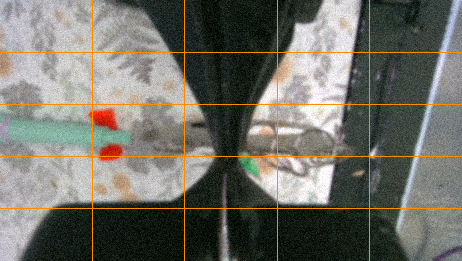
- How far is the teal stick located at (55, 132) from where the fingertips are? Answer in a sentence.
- That's about 312 millimetres.
